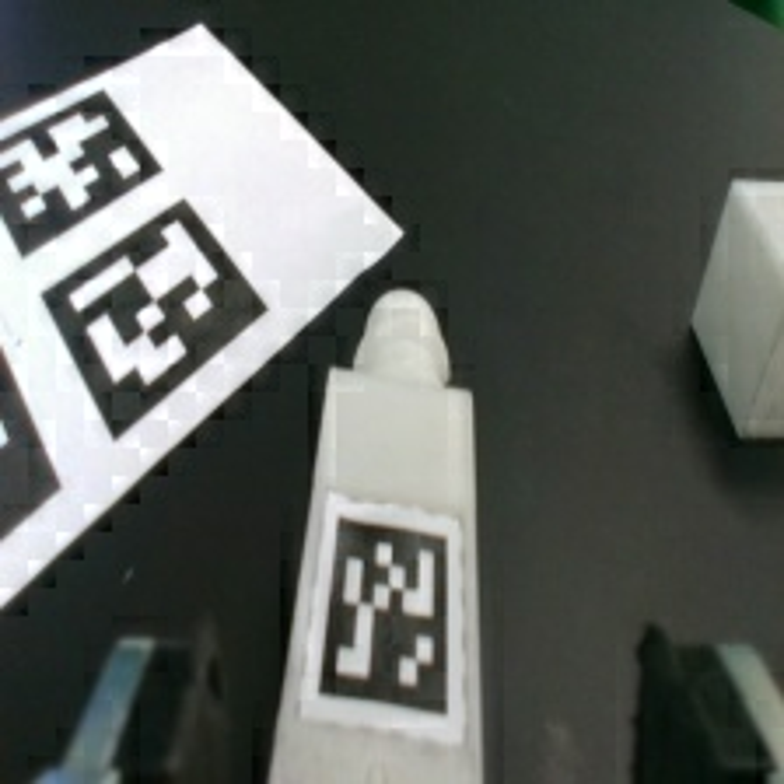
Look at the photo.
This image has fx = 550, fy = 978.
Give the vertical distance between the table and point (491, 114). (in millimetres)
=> 0
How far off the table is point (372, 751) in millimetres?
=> 30
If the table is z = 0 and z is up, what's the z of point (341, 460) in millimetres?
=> 30
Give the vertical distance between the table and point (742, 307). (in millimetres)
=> 17
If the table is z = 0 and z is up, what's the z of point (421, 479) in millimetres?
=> 30
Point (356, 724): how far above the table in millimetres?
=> 30
